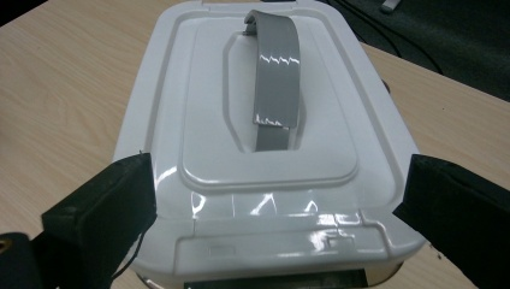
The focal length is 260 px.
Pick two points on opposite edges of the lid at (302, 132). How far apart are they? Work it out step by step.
Real size ≈ 20.2 cm
Edges: (117, 146), (404, 125)
Size in the image = √((404 - 117)² + (146 - 125)²) = 288 px
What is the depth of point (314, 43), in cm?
24.5
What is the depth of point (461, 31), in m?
1.35
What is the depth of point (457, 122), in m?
0.35
